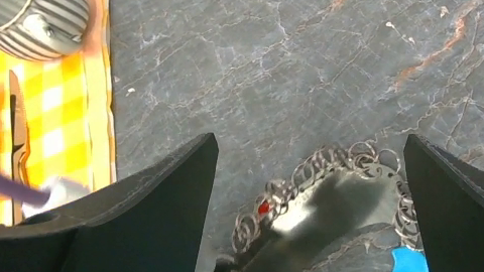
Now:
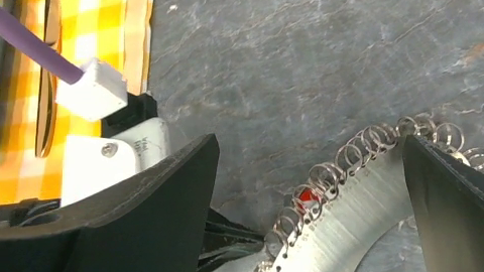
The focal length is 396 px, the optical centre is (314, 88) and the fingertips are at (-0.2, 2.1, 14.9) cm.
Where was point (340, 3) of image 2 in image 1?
[279, 57]
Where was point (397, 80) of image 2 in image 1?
[340, 115]
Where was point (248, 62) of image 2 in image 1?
[206, 127]
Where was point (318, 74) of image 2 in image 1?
[269, 124]
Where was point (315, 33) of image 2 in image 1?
[261, 88]
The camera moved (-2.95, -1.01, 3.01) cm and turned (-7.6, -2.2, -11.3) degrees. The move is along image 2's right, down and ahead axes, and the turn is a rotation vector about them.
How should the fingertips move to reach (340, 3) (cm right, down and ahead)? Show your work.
In image 1: (279, 57)
Lens distortion: small
Corrected for the turn = (279, 57) rotated by (7.6, 2.2, 11.3) degrees = (306, -1)
Shift in x = 306 - 340 = -34 px
Pixels from centre = 306 - 314 = -8 px
Depth = (focal length * move right - pixels from centre * move ahead) / shift = (396 * (-2.95) - (-8) * 3.01) / (-34) = (-1168.2 - (-24.08)) / (-34) = -1144.12 / (-34) = 33.7 cm
Right of the camera = (x - centre x) * depth / focal length = (340 - 314) * 33.7 / 396 = 2.2 cm
Down from the camera = (y - centre y) * depth / focal length = (3 - 88) * 33.7 / 396 = -7.2 cm
Offset = (right, down, depth) - fingertips = (2.2, -7.2, 33.7) - (-0.2, 2.1, 14.9) = (2.4, -9.3, 18.8) cm
Between the fingers? no
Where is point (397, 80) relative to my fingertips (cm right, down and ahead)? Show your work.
In image 1: (340, 115)
Lens distortion: small
Corrected for the turn = (340, 115) rotated by (7.6, 2.2, 11.3) degrees = (355, 69)
Shift in x = 355 - 397 = -42 px
Pixels from centre = 355 - 314 = 41 px
Depth = (focal length * move right - pixels from centre * move ahead) / shift = (396 * (-2.95) - 41 * 3.01) / (-42) = (-1168.2 - 123.41) / (-42) = -1291.61 / (-42) = 30.8 cm
Right of the camera = (x - centre x) * depth / focal length = (397 - 314) * 30.8 / 396 = 6.5 cm
Down from the camera = (y - centre y) * depth / focal length = (80 - 88) * 30.8 / 396 = -0.6 cm
Offset = (right, down, depth) - fingertips = (6.5, -0.6, 30.8) - (-0.2, 2.1, 14.9) = (6.7, -2.7, 15.9) cm
Between the fingers? no
